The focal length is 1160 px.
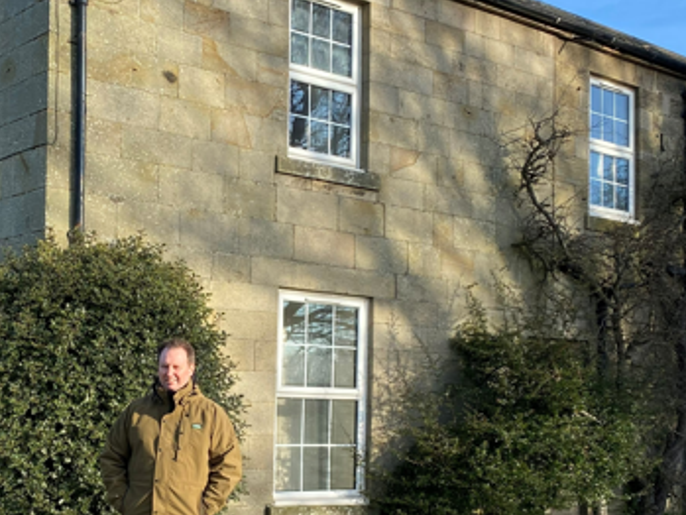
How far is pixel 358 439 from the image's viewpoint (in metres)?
10.5

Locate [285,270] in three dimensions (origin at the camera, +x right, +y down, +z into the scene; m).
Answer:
(-0.49, 0.11, 9.93)

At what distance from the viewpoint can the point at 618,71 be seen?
13.3 metres

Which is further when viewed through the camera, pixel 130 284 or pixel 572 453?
pixel 572 453

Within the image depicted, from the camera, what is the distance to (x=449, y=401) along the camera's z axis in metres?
11.0

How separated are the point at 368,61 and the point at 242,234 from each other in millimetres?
2241

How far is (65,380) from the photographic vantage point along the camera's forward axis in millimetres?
7638

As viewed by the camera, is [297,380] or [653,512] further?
[653,512]

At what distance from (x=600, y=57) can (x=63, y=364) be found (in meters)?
7.78

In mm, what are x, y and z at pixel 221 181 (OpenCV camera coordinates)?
(-1017, -630, 9601)

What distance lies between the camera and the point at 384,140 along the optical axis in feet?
35.4

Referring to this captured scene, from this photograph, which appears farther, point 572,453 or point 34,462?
point 572,453

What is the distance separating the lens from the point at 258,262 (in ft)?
32.0

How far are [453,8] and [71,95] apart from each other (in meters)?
4.43

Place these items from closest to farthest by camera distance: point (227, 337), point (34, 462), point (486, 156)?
point (34, 462) < point (227, 337) < point (486, 156)

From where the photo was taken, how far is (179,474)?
596 centimetres

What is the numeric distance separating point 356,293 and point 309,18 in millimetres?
2549

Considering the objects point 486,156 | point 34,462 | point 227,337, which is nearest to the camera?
point 34,462

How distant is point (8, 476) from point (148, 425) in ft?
5.99

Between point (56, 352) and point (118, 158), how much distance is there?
1.92 meters

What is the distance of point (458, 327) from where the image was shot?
445 inches

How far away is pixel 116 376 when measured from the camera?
7.84 metres

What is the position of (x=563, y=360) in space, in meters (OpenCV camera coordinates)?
(2.09, 0.98, 11.16)
